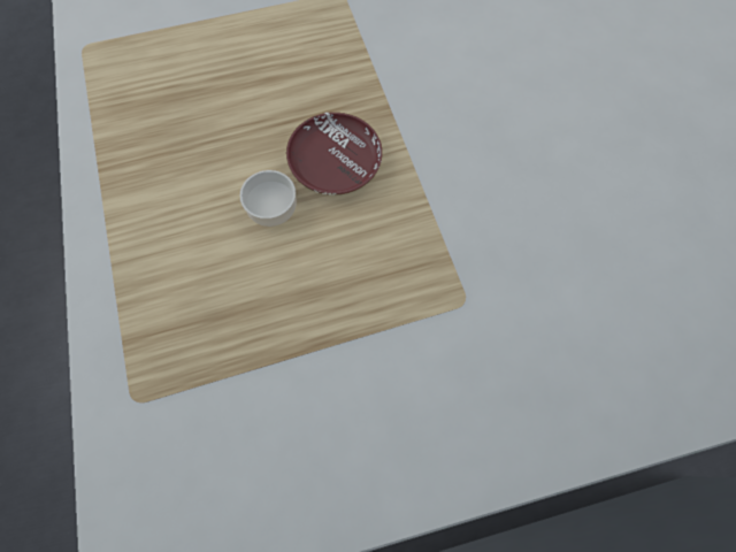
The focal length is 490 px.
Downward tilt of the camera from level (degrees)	69 degrees
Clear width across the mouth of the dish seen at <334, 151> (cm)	10 cm
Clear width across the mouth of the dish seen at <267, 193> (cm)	5 cm
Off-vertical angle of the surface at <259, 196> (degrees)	90 degrees
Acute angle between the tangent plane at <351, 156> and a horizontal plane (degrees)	0 degrees
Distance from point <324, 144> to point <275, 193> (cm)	8 cm
